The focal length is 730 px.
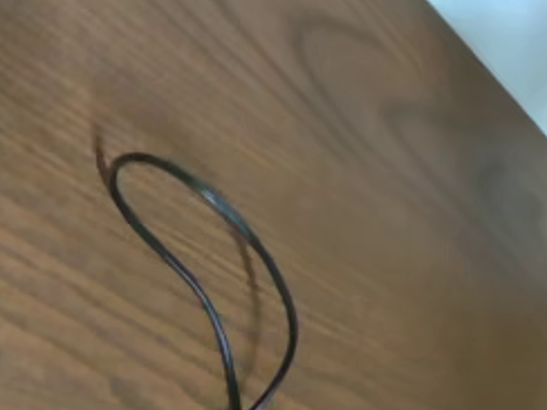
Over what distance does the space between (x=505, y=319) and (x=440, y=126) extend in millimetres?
185

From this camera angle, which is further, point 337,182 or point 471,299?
point 471,299

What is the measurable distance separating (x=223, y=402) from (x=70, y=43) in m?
0.20

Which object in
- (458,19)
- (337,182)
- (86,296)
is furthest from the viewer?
(458,19)

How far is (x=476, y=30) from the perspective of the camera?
592 millimetres

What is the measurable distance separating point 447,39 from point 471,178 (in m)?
0.11

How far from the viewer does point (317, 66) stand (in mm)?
473

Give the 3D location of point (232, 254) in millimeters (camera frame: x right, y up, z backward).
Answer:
(-24, -28, -408)

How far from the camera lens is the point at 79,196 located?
1.121 ft

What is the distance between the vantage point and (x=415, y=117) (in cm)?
55.1

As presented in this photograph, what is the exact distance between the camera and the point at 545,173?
0.70m

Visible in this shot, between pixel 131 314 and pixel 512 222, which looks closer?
pixel 131 314

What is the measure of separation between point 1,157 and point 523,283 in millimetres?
497

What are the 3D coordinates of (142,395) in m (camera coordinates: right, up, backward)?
(-0.066, -0.096, -0.357)

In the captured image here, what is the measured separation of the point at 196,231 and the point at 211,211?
0.02 meters

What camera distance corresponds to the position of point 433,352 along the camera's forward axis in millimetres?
549

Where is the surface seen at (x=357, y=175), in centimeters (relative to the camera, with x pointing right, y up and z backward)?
(5.6, 1.9, -49.7)

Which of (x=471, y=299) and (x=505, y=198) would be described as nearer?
(x=471, y=299)

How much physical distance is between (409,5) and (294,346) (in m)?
0.27

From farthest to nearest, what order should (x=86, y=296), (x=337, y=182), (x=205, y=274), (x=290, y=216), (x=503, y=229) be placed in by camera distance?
(x=503, y=229)
(x=337, y=182)
(x=290, y=216)
(x=205, y=274)
(x=86, y=296)

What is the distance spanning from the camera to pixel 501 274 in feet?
2.07

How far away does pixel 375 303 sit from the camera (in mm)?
500

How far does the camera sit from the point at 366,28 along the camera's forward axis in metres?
0.51
